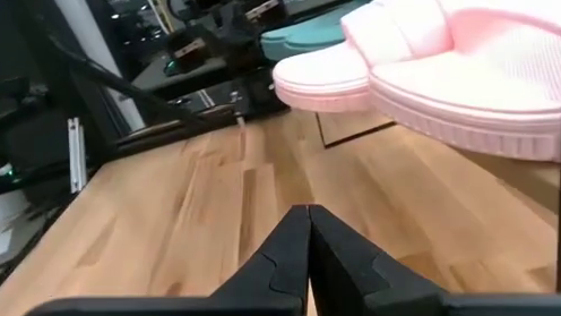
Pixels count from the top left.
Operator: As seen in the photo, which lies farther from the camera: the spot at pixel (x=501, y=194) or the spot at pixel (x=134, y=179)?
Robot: spot at pixel (x=134, y=179)
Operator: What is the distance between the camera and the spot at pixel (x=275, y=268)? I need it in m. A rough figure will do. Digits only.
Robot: 0.07
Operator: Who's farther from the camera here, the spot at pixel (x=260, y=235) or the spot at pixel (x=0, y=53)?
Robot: spot at pixel (x=0, y=53)
